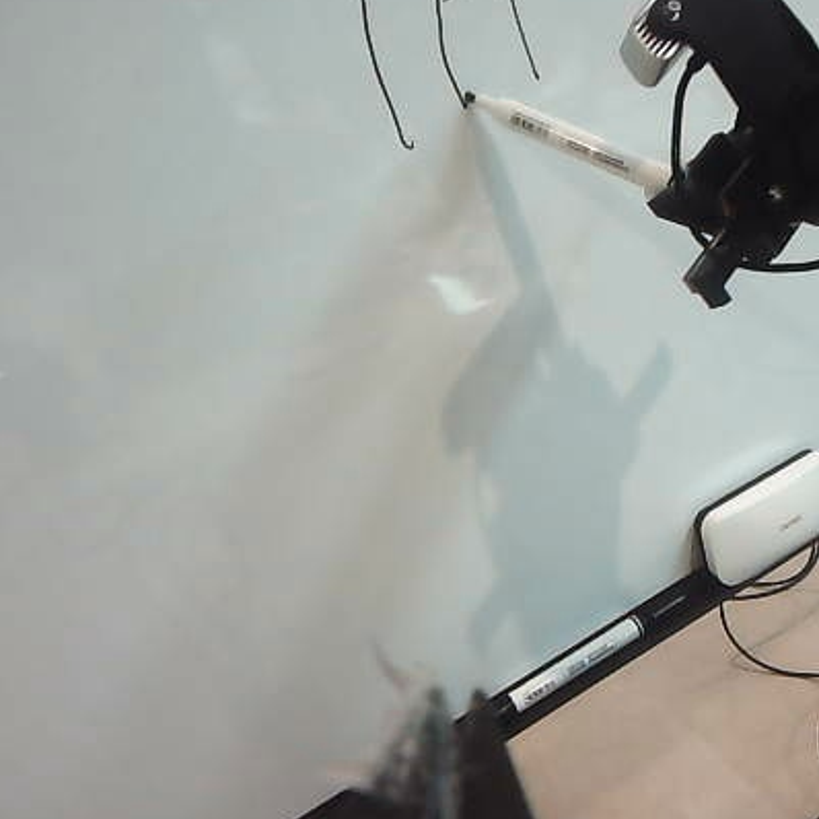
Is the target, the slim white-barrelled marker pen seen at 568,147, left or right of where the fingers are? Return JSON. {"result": "right"}
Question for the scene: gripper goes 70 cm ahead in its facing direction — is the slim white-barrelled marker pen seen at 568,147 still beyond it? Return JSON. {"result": false}
